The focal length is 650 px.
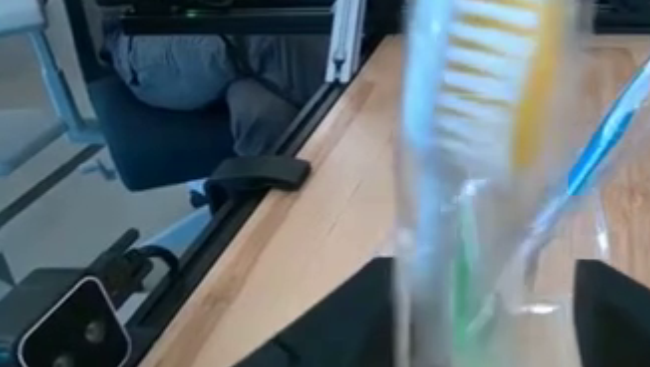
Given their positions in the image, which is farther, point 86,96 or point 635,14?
point 86,96

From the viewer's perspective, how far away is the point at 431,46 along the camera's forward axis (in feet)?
0.317

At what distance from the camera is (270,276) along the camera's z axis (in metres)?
0.326

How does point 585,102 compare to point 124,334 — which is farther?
point 585,102

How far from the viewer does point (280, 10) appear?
64.1 cm

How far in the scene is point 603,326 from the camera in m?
0.086

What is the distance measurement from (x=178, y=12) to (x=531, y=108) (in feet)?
2.058

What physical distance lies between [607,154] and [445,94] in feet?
0.428

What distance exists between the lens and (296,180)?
385 millimetres

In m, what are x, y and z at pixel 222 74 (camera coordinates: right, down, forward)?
(-0.170, -0.187, 1.145)

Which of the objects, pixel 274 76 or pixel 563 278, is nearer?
pixel 563 278

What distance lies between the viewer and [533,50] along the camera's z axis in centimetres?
9.2

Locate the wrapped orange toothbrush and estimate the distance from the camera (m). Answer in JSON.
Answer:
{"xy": [475, 74], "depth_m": 0.095}

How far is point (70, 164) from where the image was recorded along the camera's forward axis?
7.393 ft

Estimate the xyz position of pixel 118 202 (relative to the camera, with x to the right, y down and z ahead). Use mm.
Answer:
(-596, 54, 2027)

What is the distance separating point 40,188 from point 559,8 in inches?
88.85

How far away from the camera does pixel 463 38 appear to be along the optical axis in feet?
0.308

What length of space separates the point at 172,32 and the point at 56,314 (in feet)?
1.571
